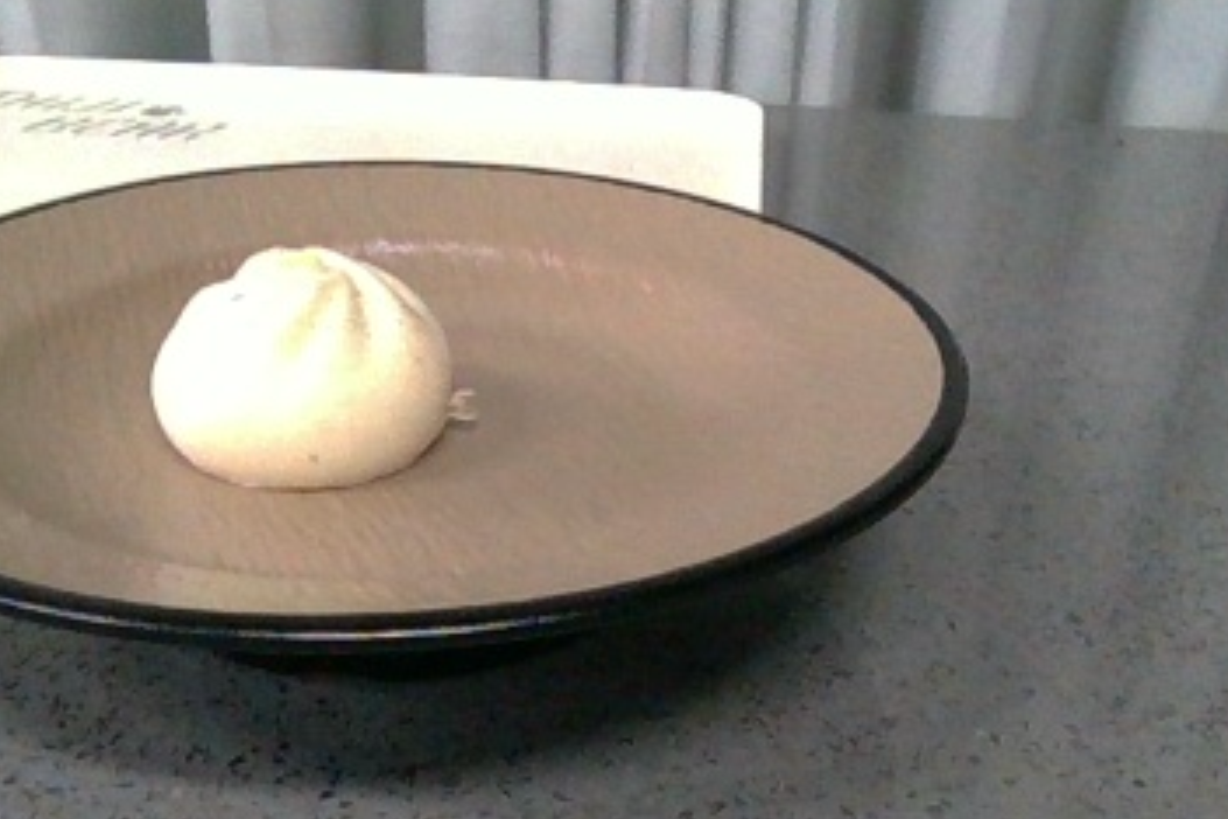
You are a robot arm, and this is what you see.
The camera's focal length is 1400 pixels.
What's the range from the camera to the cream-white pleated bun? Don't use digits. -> Twenty-five centimetres
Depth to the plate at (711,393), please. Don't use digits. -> Thirty centimetres
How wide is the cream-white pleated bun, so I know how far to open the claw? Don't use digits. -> Six centimetres
